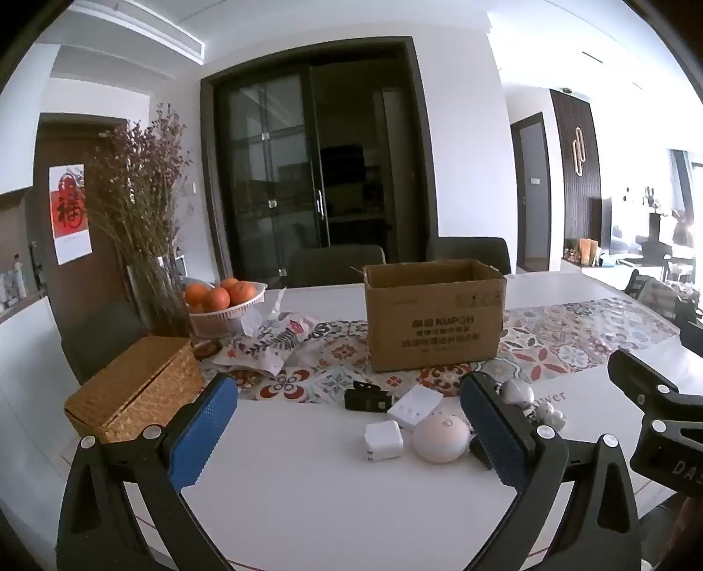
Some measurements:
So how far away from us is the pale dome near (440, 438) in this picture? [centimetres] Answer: 26.7 cm
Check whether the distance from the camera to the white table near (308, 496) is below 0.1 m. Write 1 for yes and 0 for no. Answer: 0
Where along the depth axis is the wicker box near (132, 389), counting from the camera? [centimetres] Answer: 28.2 cm
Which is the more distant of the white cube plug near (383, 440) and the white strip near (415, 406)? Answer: The white strip
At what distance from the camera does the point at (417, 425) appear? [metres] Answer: 0.303 m
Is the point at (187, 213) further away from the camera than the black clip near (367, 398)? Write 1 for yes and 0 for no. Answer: 1
